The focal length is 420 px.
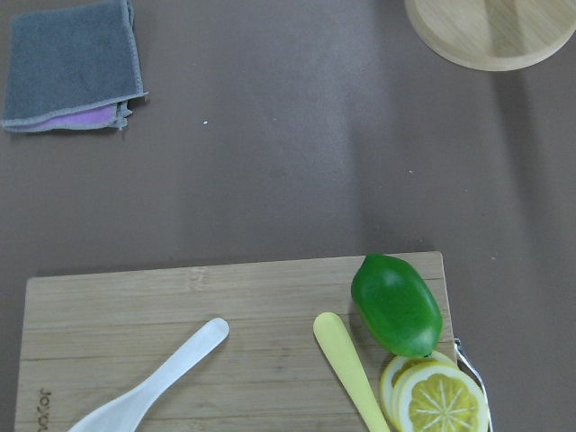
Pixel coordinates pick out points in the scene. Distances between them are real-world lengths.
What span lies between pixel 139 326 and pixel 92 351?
4.1 centimetres

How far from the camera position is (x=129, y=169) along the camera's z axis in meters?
0.367

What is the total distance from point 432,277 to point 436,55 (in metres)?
0.195

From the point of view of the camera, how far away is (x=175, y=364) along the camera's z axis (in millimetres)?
295

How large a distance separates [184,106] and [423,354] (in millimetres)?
281

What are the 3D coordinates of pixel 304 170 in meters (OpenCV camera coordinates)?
(0.013, -0.037, 0.351)

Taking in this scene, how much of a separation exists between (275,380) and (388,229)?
14.4 centimetres

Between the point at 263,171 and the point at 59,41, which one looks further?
the point at 59,41

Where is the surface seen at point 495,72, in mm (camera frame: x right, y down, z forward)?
(175, -121, 353)

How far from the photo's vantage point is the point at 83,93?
37.9 centimetres

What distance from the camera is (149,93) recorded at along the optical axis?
0.383 metres

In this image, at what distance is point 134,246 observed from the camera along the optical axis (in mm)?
351

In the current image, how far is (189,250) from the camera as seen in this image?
1.133 feet

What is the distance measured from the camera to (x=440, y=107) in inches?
13.81

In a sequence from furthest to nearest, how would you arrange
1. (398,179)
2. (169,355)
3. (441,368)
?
1. (398,179)
2. (169,355)
3. (441,368)

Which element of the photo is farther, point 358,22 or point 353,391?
point 358,22

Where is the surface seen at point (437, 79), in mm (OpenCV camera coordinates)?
(127, -116, 357)

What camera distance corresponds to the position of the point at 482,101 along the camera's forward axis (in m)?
0.348

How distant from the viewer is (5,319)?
34.8cm

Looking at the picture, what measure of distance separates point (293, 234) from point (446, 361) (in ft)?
0.474

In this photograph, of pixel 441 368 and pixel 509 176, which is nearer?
pixel 441 368

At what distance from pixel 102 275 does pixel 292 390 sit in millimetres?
173

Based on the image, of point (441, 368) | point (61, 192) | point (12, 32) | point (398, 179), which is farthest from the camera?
point (12, 32)
